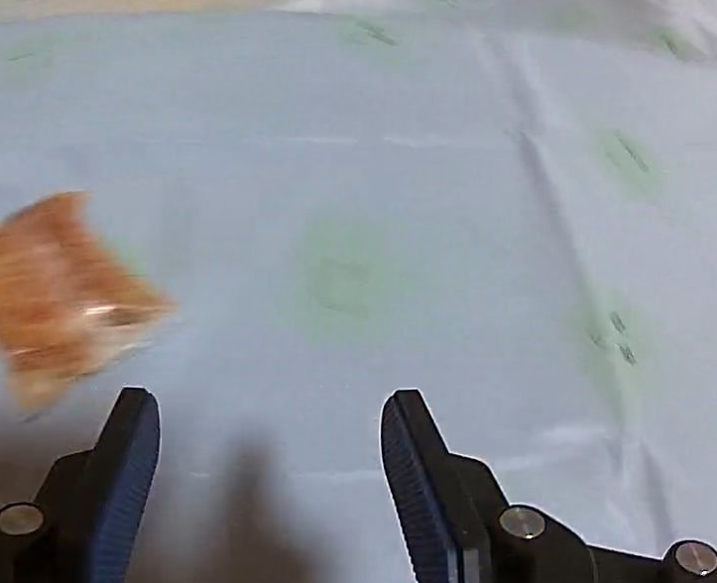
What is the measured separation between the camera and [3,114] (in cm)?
28.7

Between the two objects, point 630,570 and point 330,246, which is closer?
point 630,570

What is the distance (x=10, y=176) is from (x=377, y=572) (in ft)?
0.81

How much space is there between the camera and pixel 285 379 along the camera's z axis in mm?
227

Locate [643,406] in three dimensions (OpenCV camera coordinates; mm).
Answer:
(121, 49, 235)

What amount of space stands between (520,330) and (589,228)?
0.07 meters

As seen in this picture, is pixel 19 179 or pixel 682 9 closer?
pixel 19 179

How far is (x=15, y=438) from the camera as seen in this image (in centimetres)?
19.6

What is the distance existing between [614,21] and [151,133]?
0.43 meters

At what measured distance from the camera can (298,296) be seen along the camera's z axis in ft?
0.81

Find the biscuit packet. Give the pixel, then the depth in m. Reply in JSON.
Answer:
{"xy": [60, 290], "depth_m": 0.215}

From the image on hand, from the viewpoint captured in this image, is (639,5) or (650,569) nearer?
(650,569)

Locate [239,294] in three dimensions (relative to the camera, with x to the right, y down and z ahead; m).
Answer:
(-0.048, 0.002, 0.244)

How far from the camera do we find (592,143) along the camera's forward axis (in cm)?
32.2

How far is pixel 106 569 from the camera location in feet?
0.24

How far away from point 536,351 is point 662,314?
74 millimetres

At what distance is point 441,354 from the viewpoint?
9.47 inches

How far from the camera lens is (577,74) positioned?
35.8 cm
